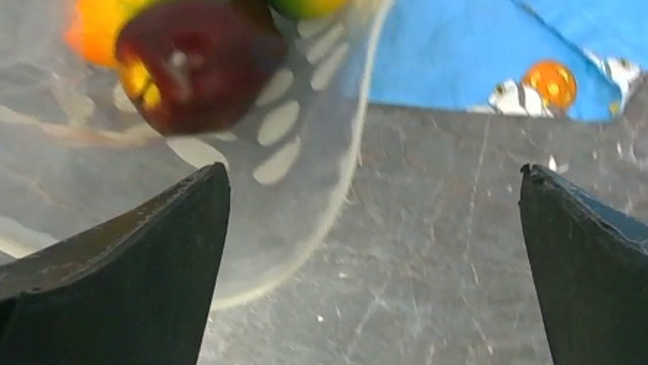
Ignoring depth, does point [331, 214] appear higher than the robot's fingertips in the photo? no
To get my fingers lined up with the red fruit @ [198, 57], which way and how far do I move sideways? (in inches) left 3.5 in
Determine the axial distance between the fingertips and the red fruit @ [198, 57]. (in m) 0.117 m
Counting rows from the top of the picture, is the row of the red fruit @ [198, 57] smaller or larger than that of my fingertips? smaller
